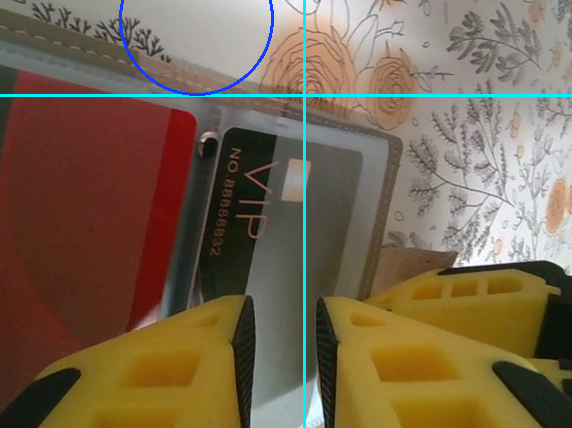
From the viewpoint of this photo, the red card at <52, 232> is 3.1 inches away.
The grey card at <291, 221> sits 1.2 inches from the gripper's fingertips.
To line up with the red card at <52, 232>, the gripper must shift left.
